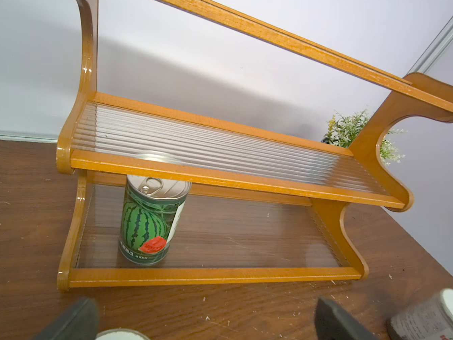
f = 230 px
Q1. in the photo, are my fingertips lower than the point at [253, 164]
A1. Yes.

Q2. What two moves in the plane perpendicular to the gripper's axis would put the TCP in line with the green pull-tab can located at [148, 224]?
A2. Left 62 millimeters, down 76 millimeters.

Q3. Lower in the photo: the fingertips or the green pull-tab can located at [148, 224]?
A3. The fingertips.

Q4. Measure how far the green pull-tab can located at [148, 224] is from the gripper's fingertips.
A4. Around 174 millimeters.

